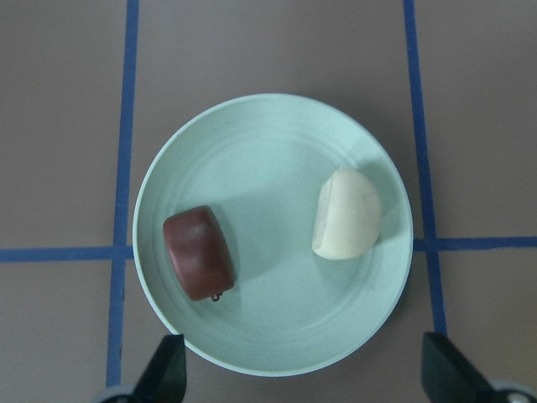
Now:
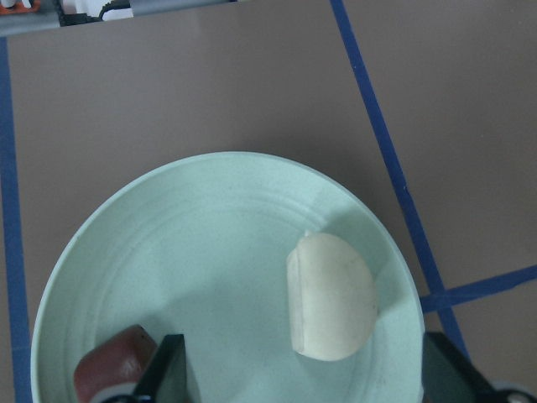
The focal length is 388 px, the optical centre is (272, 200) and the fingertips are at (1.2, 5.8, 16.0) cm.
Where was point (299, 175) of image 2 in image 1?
[345, 125]
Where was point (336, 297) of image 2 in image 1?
[352, 215]
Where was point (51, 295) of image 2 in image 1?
[153, 171]
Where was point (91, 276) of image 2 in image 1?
[179, 166]
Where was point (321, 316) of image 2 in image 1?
[338, 225]
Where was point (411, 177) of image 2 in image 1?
[432, 146]
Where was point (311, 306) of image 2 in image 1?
[333, 217]
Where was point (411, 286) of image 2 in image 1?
[409, 224]
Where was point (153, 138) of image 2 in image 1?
[236, 75]
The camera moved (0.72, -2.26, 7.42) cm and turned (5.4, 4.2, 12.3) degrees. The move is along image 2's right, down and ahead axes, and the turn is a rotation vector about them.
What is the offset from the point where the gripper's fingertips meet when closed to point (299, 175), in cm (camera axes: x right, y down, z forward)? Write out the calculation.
In image 1: (345, 125)
Lens distortion: small
Without the rotation = (345, 125) rotated by (-5.4, -4.2, -12.3) degrees = (302, 152)
Parallax in y = 152 − 175 = -23 px
Pixels from centre = 152 − 200 = -48 px
Depth = (focal length × move down − pixels from centre × move ahead) ÷ parallax = (388 × (-2.26) − (-48) × 7.42) ÷ (-23) = (-876.88 − (-356.16)) ÷ (-23) = -520.72 ÷ (-23) = 22.6 cm
Right of the camera = (x − centre x) × depth ÷ focal length = (299 − 272) × 22.6 ÷ 388 = 1.6 cm
Down from the camera = (y − centre y) × depth ÷ focal length = (175 − 200) × 22.6 ÷ 388 = -1.5 cm
Offset = (right, down, depth) − fingertips = (1.6, -1.5, 22.6) − (1.2, 5.8, 16.0) = (0.4, -7.3, 6.6) cm
If I closed now, would that point be between the fingertips? no
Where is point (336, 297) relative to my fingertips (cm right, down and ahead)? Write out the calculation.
In image 1: (352, 215)
Lens distortion: small
Without the rotation = (352, 215) rotated by (-5.4, -4.2, -12.3) degrees = (329, 237)
Parallax in y = 237 − 297 = -60 px
Pixels from centre = 237 − 200 = 37 px
Depth = (focal length × move down − pixels from centre × move ahead) ÷ parallax = (388 × (-2.26) − 37 × 7.42) ÷ (-60) = (-876.88 − 274.54) ÷ (-60) = -1151.42 ÷ (-60) = 19.2 cm
Right of the camera = (x − centre x) × depth ÷ focal length = (336 − 272) × 19.2 ÷ 388 = 3.2 cm
Down from the camera = (y − centre y) × depth ÷ focal length = (297 − 200) × 19.2 ÷ 388 = 4.8 cm
Offset = (right, down, depth) − fingertips = (3.2, 4.8, 19.2) − (1.2, 5.8, 16.0) = (2.0, -1.0, 3.2) cm
If I closed now, would that point be between the fingertips? no
